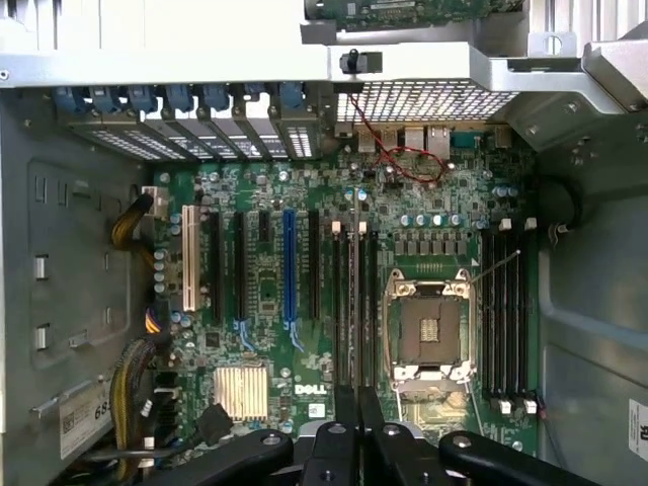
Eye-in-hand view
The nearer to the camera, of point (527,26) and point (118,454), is point (118,454).
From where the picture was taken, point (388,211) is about 336 mm away.
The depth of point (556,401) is 310 mm.
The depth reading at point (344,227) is 321 mm.
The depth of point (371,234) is 329 mm.
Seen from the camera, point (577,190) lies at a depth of 280 mm.
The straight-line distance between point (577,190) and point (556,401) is 164 mm.
